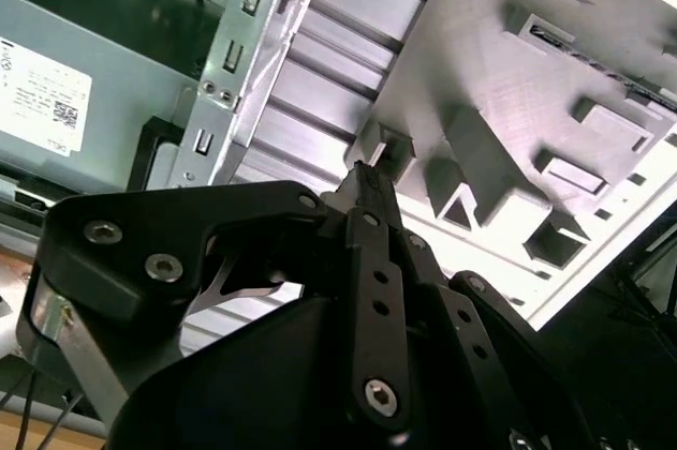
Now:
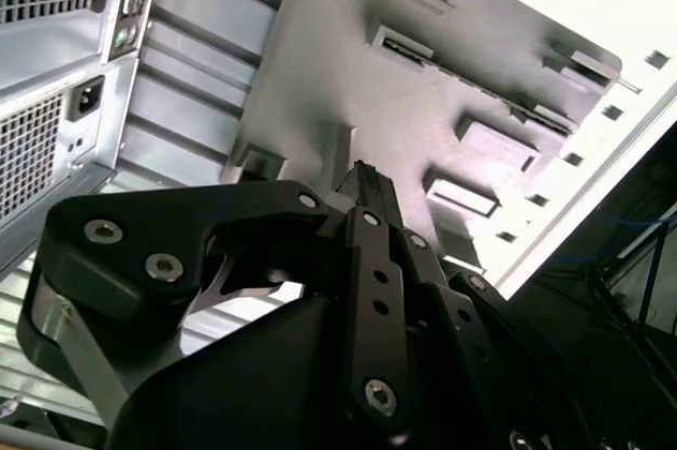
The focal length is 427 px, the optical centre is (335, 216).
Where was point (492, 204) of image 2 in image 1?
[600, 181]
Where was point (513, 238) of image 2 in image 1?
[609, 216]
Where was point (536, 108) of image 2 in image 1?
[661, 91]
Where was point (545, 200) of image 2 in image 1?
[643, 179]
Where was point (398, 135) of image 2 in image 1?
[520, 117]
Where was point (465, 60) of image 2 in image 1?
[591, 47]
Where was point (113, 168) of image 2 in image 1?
[246, 146]
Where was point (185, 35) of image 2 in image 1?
[334, 22]
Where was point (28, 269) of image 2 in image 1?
hidden
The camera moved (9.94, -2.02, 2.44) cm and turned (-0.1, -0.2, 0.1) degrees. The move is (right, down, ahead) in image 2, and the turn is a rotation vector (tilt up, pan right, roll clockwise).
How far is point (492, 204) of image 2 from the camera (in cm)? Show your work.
Same point in image 1: (600, 181)
Lens distortion: small
Without the rotation = (600, 181) rotated by (0.1, 0.2, -0.1) degrees = (602, 180)
Disparity in x = 602 - 492 = 110 px
Pixels from centre = 602 - 335 = 267 px
Depth = (focal length * move right - pixels from centre * move ahead) / disparity = (427 * 9.94 - 267 * 2.44) / 110 = (4244.38 - 651.48) / 110 = 3592.9 / 110 = 32.7 cm
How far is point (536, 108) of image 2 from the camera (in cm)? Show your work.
Same point in image 1: (661, 91)
Lens distortion: small
Without the rotation = (661, 91) rotated by (0.1, 0.2, -0.1) degrees = (663, 89)
Disparity in x = 663 - 536 = 127 px
Pixels from centre = 663 - 335 = 328 px
Depth = (focal length * move right - pixels from centre * move ahead) / disparity = (427 * 9.94 - 328 * 2.44) / 127 = (4244.38 - 800.32) / 127 = 3444.06 / 127 = 27.1 cm
